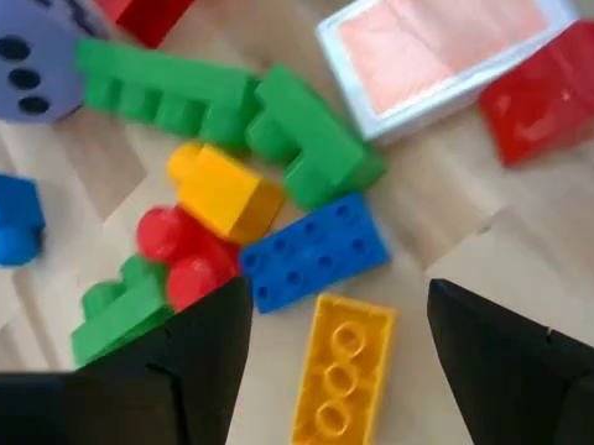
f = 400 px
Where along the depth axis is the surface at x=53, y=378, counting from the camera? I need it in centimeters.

Its depth is about 3.5 centimeters.

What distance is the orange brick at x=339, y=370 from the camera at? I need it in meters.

0.165 meters or so.

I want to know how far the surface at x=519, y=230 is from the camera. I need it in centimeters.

Close to 16.5 centimeters.

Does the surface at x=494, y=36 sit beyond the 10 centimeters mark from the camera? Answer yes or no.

yes

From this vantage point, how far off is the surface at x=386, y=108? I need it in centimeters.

Close to 17.6 centimeters.

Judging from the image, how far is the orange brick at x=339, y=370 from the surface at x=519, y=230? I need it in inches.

Somewhere around 3.7 inches.

